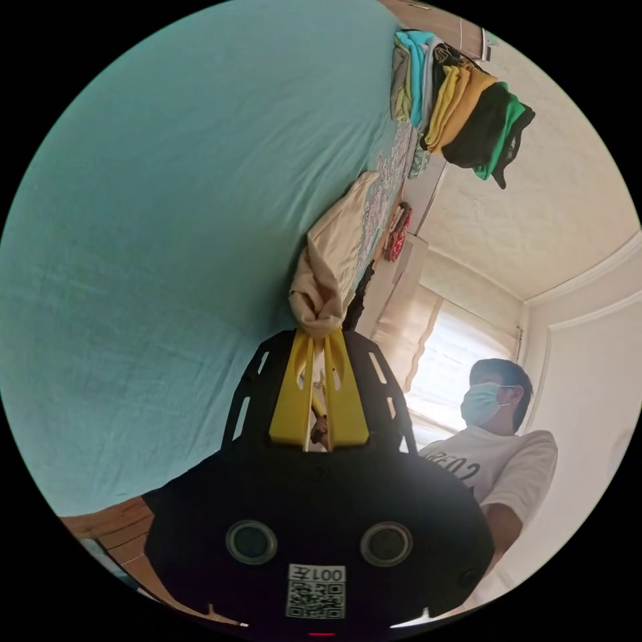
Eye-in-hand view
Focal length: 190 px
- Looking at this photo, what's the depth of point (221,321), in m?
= 0.10
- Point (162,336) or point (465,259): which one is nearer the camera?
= point (162,336)
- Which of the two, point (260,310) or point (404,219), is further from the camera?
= point (404,219)
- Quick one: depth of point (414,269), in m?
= 1.84
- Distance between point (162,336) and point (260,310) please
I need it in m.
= 0.08
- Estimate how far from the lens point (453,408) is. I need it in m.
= 1.65
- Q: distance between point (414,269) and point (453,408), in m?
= 1.57
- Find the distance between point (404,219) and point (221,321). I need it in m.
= 1.85
